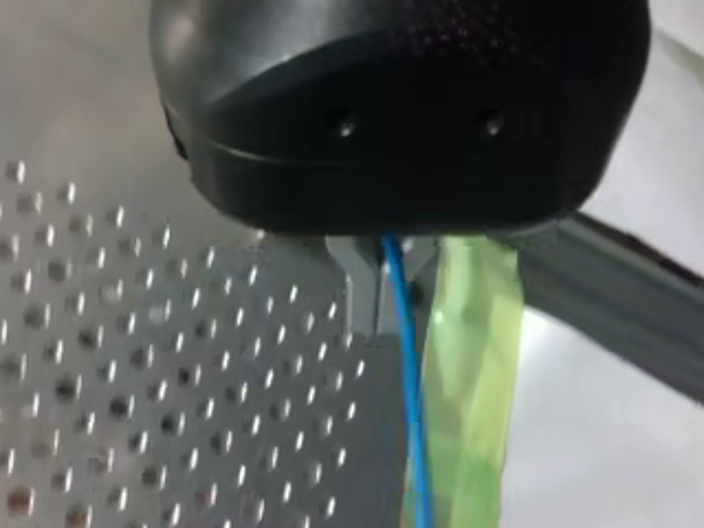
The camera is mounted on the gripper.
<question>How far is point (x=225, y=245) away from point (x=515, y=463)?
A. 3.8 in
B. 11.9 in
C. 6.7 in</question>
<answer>C. 6.7 in</answer>
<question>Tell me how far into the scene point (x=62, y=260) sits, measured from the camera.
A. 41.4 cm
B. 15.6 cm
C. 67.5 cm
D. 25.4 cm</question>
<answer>D. 25.4 cm</answer>
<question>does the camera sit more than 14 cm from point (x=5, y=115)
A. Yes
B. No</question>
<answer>A. Yes</answer>
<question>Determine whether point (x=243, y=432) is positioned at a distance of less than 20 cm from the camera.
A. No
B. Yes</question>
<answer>A. No</answer>
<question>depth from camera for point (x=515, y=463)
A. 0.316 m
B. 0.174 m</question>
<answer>A. 0.316 m</answer>
